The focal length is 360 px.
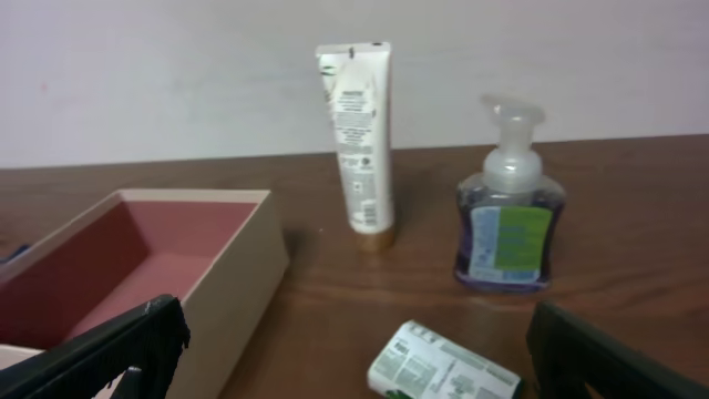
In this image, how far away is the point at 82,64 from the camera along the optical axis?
640mm

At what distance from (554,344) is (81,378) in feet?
0.314

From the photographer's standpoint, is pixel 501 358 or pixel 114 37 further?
pixel 114 37

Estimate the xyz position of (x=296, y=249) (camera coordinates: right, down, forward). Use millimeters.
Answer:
(-63, 60, 414)

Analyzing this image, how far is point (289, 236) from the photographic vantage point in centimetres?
43.7

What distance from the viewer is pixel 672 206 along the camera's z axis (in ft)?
1.288

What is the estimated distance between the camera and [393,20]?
1.699ft

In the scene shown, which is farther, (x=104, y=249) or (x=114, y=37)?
(x=114, y=37)

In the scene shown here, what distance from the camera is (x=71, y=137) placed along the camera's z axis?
73.1cm

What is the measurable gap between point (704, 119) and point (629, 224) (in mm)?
295

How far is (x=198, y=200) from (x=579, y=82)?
0.542 m

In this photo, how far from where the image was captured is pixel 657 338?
265mm

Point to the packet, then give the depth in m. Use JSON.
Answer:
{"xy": [443, 364], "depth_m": 0.240}

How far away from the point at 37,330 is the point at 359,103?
35.7 centimetres

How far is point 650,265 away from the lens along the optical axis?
0.324 metres

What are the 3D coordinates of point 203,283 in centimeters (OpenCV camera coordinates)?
(-10.6, 6.1, 25.6)

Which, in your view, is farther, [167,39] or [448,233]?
[167,39]

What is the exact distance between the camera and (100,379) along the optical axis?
0.218ft
